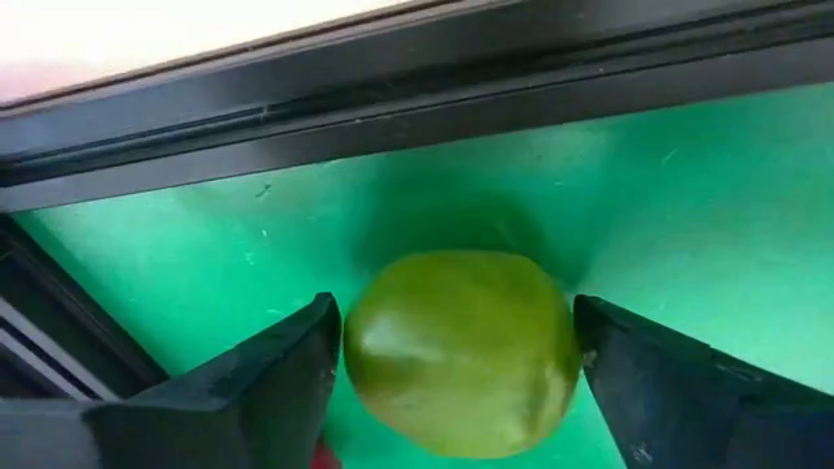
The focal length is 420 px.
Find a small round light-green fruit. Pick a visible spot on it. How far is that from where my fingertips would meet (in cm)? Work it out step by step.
Where the fingertips would meet: pixel (459, 313), depth ≈ 11.0 cm
Small round light-green fruit: pixel (459, 352), depth ≈ 8.9 cm
Forward = object depth − fingertip depth = 8.9 − 11.0 = -2.1 cm
Right of the fingertips ≈ -0.2 cm
Down from the fingertips ≈ 0.5 cm
Straight-line distance = √(forward² + right² + down²) = √((-2.1)² + (-0.2)² + 0.5²) = 2.2 cm
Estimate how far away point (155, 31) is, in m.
0.079
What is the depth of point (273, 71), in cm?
7.0
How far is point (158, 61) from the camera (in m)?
0.083
